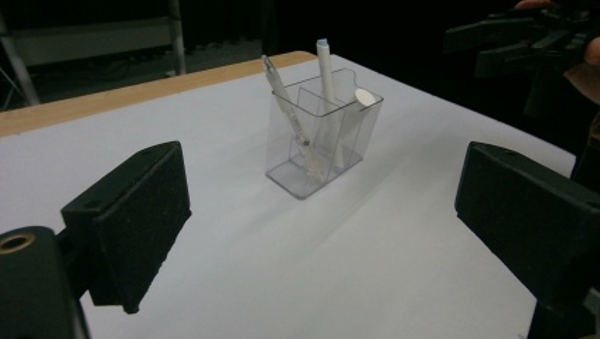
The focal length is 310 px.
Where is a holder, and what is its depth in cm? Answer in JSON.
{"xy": [319, 129], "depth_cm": 27.6}
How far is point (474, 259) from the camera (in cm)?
29.7
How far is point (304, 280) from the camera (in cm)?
25.5
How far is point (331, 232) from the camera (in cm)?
30.0
